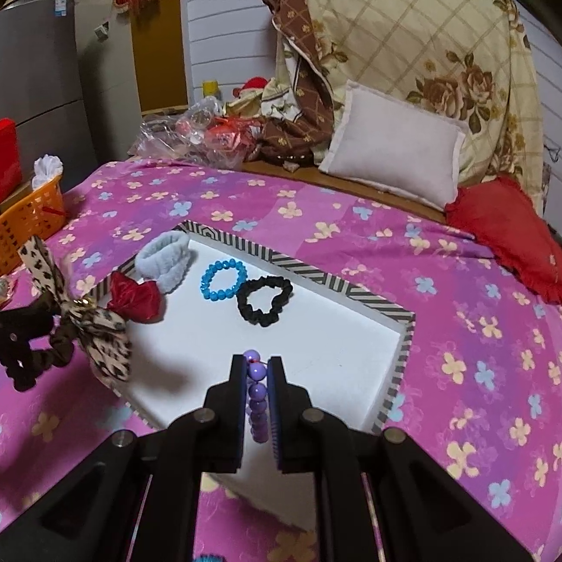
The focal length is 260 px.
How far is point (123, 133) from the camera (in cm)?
123.3
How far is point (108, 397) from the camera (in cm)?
22.6
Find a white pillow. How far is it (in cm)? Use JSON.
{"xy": [396, 145], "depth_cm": 56.9}
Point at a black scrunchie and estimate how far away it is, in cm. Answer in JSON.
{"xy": [264, 301], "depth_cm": 30.4}
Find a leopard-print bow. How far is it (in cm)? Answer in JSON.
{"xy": [91, 329], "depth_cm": 15.0}
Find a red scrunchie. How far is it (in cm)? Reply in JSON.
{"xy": [137, 296], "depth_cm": 28.4}
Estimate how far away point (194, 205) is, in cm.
47.9
